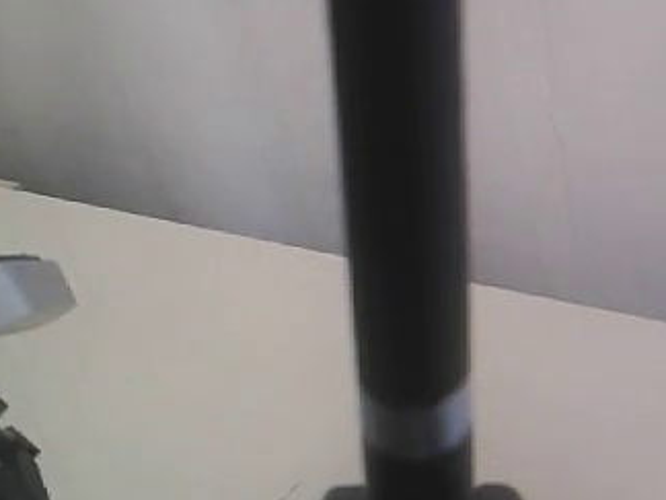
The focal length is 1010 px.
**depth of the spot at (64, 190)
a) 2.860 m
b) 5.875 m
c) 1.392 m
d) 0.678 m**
c

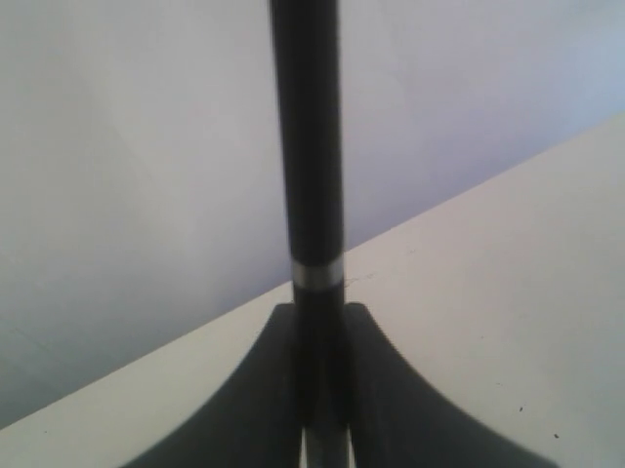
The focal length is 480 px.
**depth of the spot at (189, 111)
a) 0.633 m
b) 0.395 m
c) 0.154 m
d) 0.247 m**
b

